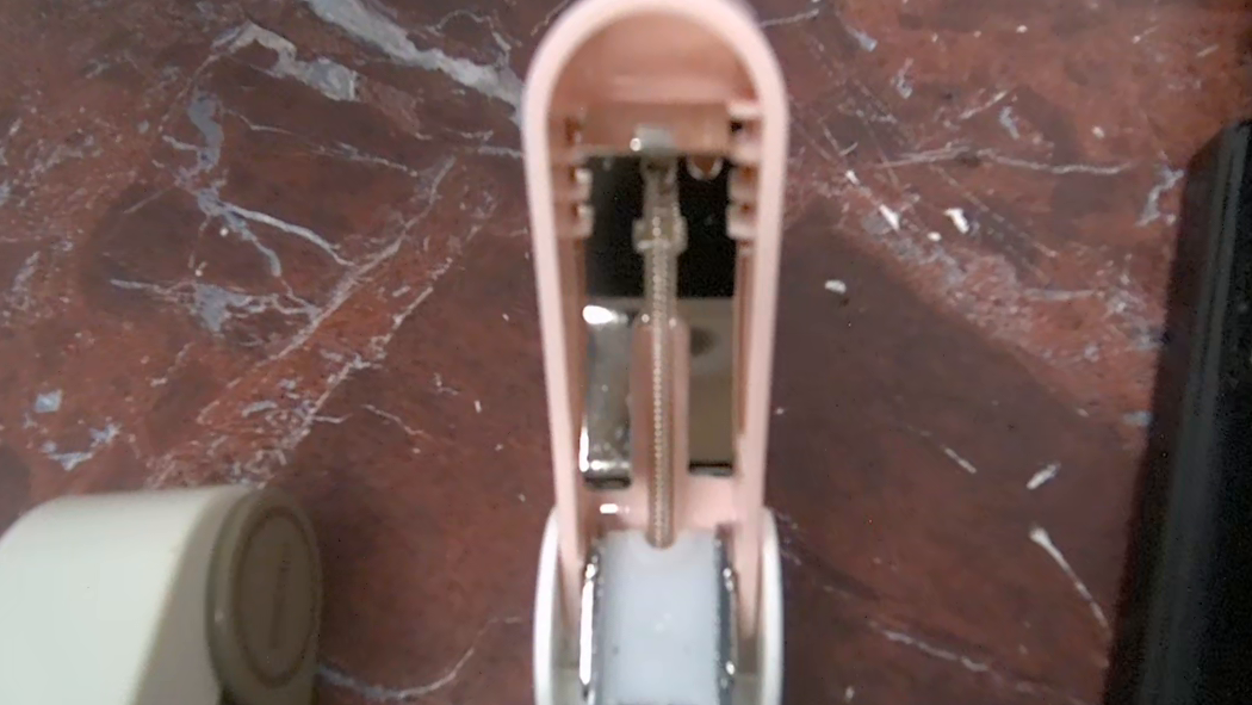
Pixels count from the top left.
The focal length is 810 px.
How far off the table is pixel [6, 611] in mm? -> Its height is 32 millimeters.
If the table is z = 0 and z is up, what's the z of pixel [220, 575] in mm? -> Its height is 26 millimeters.
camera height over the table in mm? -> The camera is at 113 millimeters.
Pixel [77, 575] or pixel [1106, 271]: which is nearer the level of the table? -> It's pixel [1106, 271].
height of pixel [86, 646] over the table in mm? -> Its height is 32 millimeters.
